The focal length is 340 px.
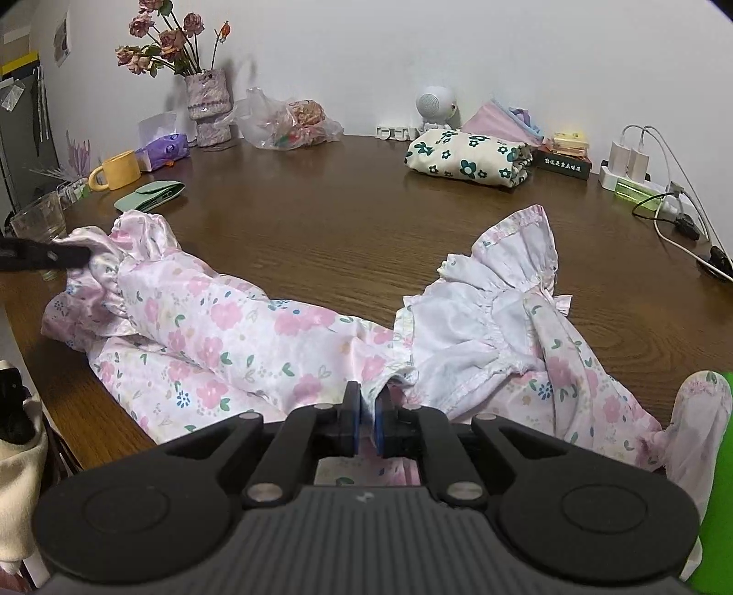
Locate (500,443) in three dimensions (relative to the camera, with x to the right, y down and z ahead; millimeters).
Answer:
(31, 31, 72)

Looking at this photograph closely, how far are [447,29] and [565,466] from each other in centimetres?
78.0

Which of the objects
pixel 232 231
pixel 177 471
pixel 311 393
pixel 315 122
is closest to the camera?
pixel 177 471

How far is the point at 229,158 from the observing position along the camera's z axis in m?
0.680

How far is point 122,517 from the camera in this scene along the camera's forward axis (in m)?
0.040

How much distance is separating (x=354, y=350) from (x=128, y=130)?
1762mm

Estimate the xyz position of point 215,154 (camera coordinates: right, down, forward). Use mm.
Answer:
(-386, -397, 738)

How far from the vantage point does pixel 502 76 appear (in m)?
0.535

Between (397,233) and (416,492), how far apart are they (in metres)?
0.301

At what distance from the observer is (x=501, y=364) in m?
0.145

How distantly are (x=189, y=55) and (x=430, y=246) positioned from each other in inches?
38.02

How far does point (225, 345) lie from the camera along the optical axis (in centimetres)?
16.7

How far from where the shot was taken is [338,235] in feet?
1.104

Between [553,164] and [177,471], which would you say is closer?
[177,471]

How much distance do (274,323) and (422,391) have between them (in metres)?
0.079

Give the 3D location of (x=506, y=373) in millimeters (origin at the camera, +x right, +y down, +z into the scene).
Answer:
(61, 27, 141)

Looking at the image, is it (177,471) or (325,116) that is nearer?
(177,471)

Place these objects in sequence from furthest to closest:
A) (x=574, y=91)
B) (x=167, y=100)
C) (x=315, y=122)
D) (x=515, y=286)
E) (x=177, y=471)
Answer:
(x=167, y=100) > (x=315, y=122) > (x=574, y=91) > (x=515, y=286) > (x=177, y=471)

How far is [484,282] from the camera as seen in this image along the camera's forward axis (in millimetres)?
209

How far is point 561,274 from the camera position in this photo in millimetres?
273

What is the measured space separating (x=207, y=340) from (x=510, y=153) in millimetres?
414

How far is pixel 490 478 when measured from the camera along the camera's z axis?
0.069 m

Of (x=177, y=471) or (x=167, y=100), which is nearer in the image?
(x=177, y=471)
